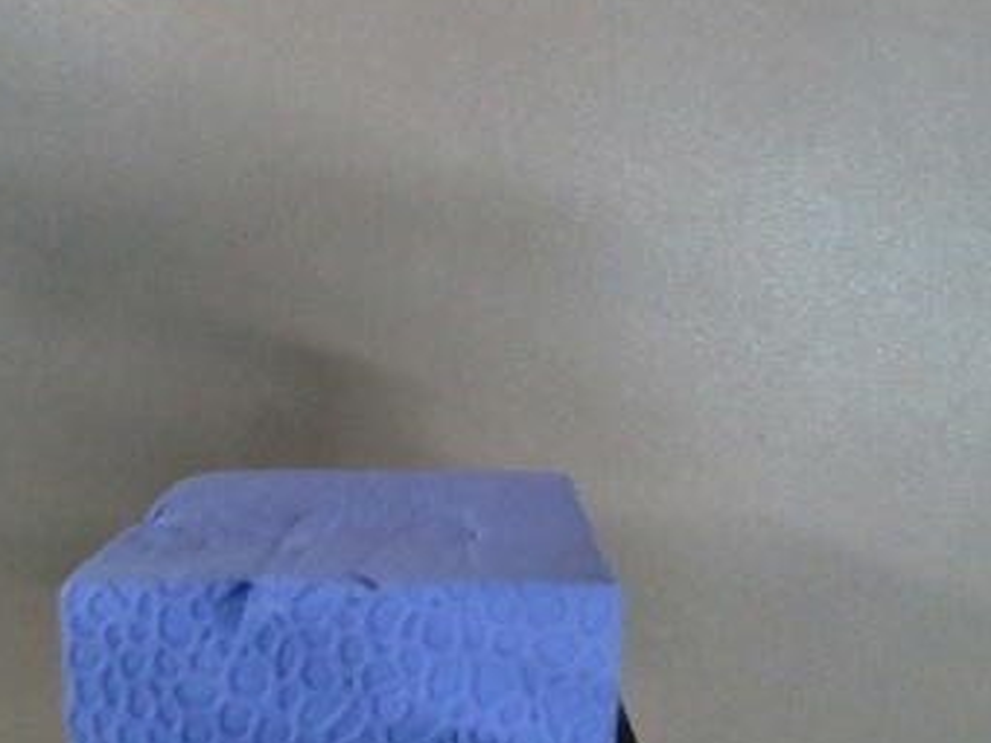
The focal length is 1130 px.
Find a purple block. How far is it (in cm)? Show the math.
Position in the image: (339, 680)
Opposite edges: (67, 688), (617, 713)
Apparent size = sqrt((617 - 67)^2 + (713 - 688)^2) = 551 px
True size: about 5.5 cm
Depth = focal length * true size / apparent size = 1130 * 5.5 / 551 = 11.3 cm
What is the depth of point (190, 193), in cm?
25.9
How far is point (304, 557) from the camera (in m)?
0.12
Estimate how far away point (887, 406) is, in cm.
25.0
